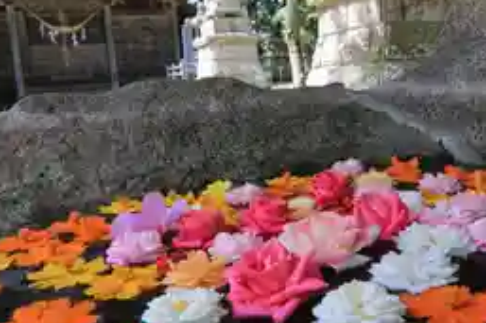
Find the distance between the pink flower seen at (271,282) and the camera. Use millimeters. 367
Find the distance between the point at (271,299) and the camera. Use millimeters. 357
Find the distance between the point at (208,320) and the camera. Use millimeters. 350
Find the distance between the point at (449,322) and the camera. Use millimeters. 341
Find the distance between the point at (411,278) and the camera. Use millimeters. 385
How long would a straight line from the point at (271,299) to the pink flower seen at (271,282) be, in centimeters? 1.2
